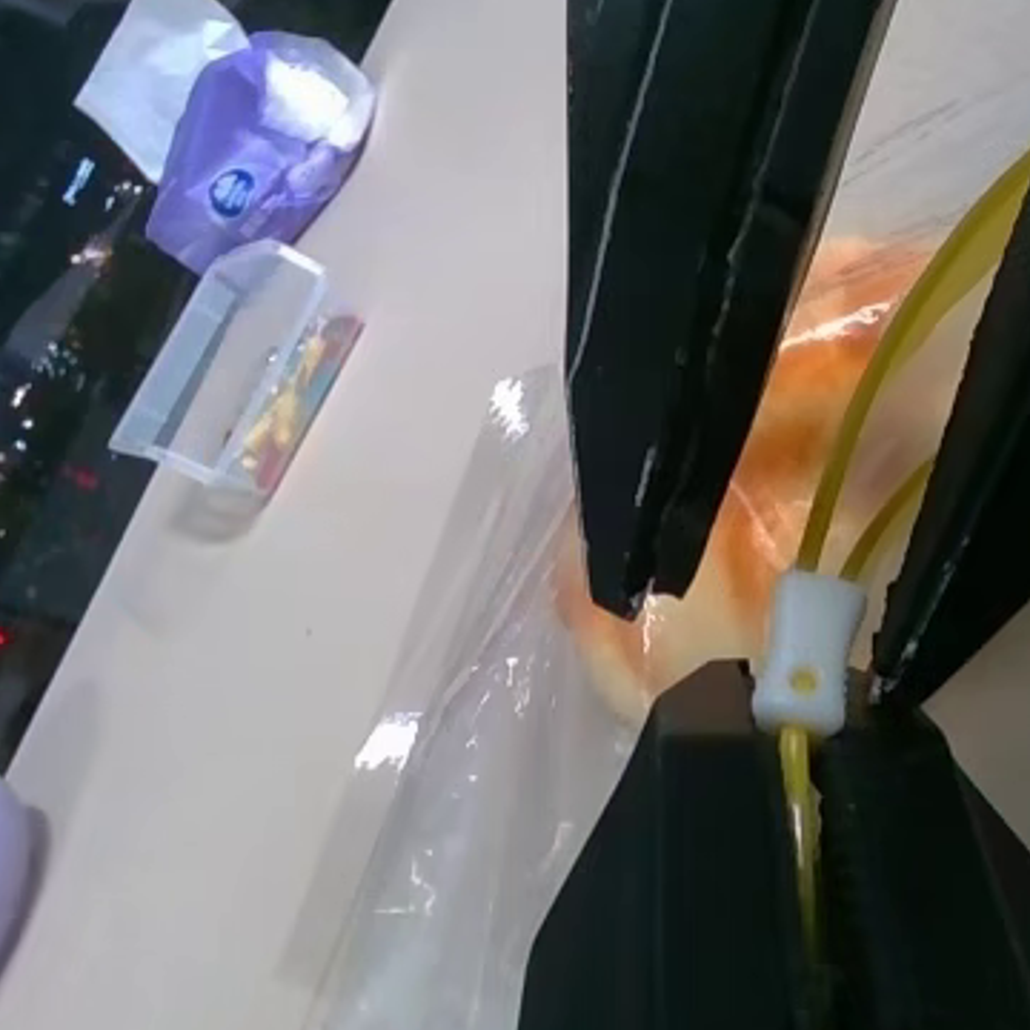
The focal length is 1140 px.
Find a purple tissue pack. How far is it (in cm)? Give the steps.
Position in the image: (276, 118)
Opposite edges: (177, 124), (337, 188)
Size in pixels = √((337 − 177)² + (188 − 124)²) = 172 px
True size ≈ 9.0 cm
Depth = focal length × true size ÷ size in pixels = 1140 × 9.0 ÷ 172 = 59.7 cm
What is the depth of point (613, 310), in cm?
7.4
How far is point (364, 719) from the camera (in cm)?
30.6
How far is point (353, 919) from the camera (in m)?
0.266
